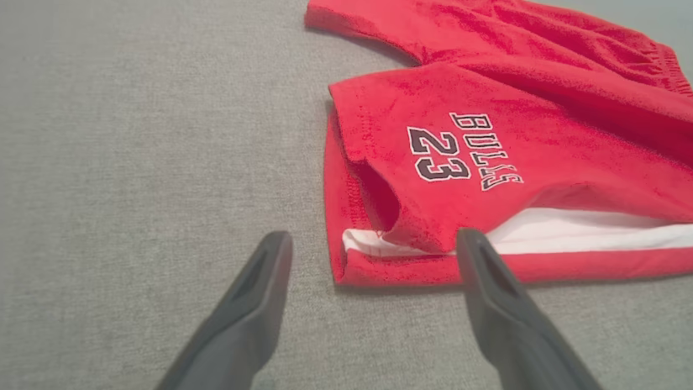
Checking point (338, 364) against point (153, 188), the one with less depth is point (338, 364).
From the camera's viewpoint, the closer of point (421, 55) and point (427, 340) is point (427, 340).
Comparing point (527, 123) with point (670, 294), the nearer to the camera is point (670, 294).
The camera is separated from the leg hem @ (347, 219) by 7.5 in.
